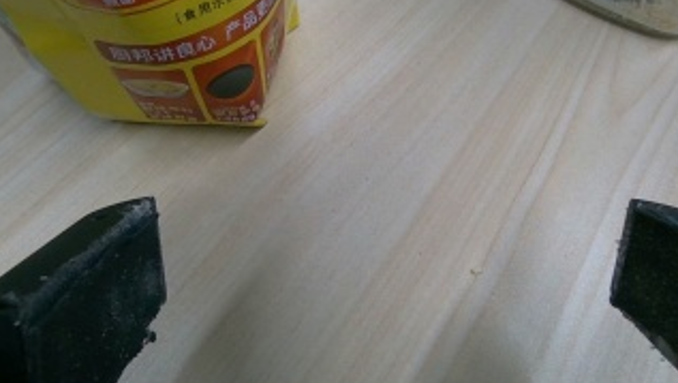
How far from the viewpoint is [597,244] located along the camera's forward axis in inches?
5.14

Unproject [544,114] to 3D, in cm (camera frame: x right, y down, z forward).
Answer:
(6.9, -2.6, 15.3)

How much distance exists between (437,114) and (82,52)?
0.101 meters

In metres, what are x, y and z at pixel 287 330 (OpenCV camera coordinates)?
(-0.013, 0.034, 0.115)

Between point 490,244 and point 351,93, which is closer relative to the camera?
point 490,244

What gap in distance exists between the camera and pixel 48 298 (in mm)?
60

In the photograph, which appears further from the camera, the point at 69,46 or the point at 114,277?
the point at 69,46

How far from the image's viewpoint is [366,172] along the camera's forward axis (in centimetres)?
13.8

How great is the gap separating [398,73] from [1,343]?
0.434 feet

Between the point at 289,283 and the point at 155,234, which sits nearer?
the point at 155,234

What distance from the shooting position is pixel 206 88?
11.4 centimetres

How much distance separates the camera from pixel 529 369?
113 millimetres

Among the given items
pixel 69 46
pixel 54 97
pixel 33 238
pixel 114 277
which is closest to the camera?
pixel 114 277

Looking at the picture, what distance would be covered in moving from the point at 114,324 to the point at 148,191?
62 mm

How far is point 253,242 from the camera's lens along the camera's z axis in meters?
0.126

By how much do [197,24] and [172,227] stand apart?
0.056 metres

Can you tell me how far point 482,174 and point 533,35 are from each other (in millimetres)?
69

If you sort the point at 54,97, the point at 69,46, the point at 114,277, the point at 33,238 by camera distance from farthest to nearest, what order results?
the point at 54,97, the point at 33,238, the point at 69,46, the point at 114,277

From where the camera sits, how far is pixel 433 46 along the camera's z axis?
16.6 centimetres

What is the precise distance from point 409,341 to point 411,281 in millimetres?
15

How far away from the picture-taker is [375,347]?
11.4cm

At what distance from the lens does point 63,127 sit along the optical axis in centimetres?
14.0

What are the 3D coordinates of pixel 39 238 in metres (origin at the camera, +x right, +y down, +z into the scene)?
(-0.079, 0.012, 0.123)
